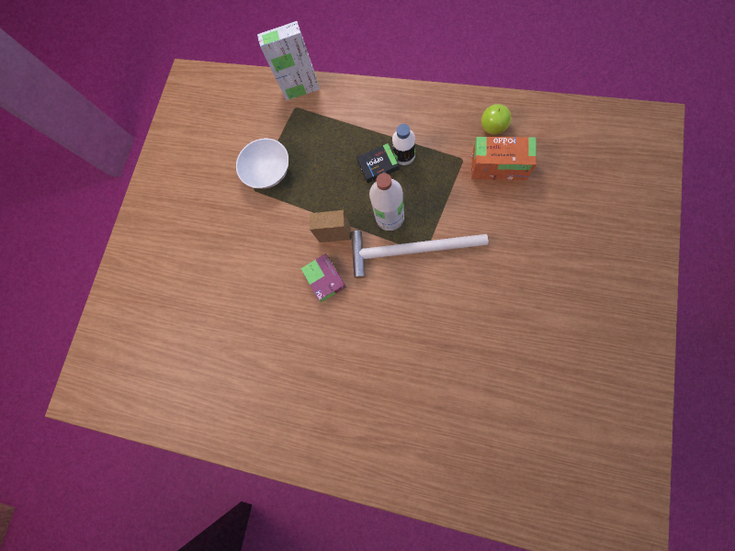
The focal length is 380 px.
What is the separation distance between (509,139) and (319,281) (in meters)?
0.53

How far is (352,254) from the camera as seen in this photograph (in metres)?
0.90

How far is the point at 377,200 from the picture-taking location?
0.78m

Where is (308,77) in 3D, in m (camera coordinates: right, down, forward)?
(-0.152, -0.508, 0.981)

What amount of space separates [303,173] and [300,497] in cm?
128.7

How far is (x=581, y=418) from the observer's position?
773mm

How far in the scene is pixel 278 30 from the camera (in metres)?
0.86

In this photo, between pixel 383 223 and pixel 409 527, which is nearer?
pixel 383 223

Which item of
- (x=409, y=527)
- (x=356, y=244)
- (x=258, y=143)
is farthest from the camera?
(x=409, y=527)

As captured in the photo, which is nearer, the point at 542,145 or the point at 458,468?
the point at 458,468

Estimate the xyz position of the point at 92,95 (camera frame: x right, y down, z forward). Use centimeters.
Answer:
(-155.0, -101.7, 215.5)

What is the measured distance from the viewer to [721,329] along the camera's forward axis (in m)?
1.50

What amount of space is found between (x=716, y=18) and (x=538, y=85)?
0.88 metres

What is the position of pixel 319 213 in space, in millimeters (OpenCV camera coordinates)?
(-107, -137, 846)

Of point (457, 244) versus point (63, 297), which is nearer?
point (457, 244)

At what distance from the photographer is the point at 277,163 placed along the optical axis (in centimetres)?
98.9

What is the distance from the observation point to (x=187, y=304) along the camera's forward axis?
933mm

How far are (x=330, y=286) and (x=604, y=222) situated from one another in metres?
0.63

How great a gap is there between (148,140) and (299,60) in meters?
0.48

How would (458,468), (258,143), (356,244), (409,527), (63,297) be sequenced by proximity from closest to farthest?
1. (458,468)
2. (356,244)
3. (258,143)
4. (409,527)
5. (63,297)

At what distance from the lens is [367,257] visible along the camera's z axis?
88.7cm

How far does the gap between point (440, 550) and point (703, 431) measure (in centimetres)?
107.7

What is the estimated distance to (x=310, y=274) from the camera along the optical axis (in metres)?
0.88
